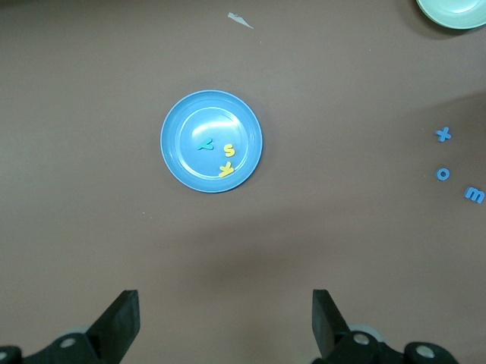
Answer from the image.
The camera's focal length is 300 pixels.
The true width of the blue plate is 19.9 cm.
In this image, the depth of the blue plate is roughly 59.1 cm.
